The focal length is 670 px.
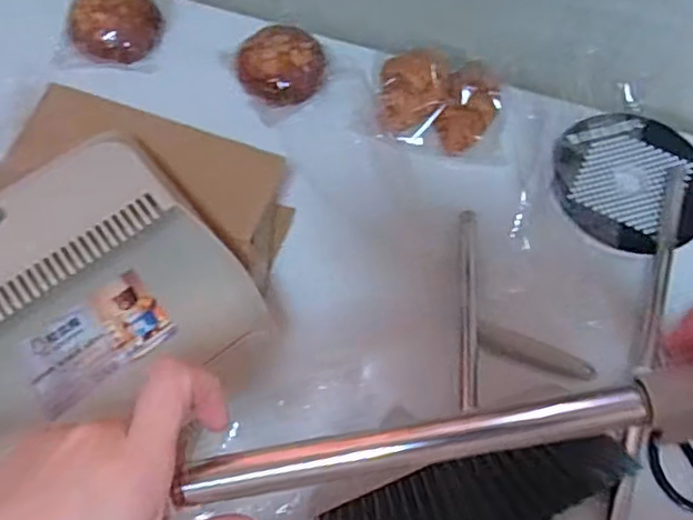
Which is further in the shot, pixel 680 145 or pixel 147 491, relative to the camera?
pixel 680 145

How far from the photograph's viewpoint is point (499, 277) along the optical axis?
0.68 metres

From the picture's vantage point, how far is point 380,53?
2.694 feet

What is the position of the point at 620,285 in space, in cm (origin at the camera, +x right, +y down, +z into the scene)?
(28.2, 2.6, 69.6)

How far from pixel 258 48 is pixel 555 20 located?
330mm

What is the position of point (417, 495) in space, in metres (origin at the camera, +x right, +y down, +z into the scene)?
(0.062, 0.207, 0.594)

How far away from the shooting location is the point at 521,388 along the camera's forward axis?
2.036ft

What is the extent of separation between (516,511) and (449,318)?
0.614 feet

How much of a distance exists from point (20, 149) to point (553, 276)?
53.7 cm

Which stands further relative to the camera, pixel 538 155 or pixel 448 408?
pixel 538 155

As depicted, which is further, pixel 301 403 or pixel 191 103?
pixel 191 103

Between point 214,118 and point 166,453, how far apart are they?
573mm

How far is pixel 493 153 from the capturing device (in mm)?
758

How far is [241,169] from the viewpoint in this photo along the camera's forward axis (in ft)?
2.13

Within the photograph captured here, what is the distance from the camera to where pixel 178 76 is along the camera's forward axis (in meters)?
0.78

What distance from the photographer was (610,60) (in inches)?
28.95

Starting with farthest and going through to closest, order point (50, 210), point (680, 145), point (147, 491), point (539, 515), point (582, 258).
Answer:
point (680, 145) → point (582, 258) → point (539, 515) → point (50, 210) → point (147, 491)

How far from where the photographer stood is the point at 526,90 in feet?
2.48

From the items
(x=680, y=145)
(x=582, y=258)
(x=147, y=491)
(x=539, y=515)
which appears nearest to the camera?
(x=147, y=491)

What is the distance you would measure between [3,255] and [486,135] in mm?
509

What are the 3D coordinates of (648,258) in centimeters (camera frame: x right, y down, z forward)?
(31.6, -0.2, 70.6)

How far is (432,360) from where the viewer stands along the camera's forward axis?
0.66 metres

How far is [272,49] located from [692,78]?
0.46 metres
